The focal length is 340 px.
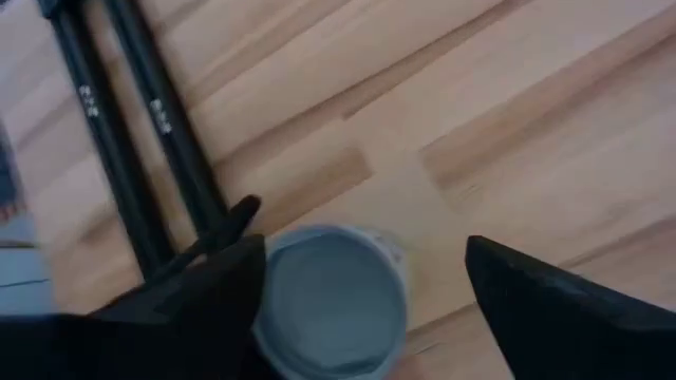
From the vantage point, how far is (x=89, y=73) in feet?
0.889

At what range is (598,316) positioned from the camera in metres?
0.060

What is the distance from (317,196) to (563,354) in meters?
0.175

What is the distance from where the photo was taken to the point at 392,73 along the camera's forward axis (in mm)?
218

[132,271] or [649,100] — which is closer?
[649,100]

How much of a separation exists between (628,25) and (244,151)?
24.1 cm

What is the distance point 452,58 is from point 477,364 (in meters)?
0.182

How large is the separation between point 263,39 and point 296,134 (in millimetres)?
76

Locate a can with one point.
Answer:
[330, 301]

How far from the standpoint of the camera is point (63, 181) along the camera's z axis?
0.938ft

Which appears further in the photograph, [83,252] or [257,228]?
[83,252]

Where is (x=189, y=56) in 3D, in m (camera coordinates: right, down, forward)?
(-0.117, -0.107, 0.264)

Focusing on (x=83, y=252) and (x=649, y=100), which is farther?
(x=83, y=252)

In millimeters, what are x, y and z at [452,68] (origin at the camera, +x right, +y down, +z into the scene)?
(69, -77, 208)

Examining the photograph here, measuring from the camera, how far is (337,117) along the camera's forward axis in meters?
0.228

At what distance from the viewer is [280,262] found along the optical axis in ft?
0.453

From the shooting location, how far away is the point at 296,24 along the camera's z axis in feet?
0.787

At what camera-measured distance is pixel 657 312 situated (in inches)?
2.44
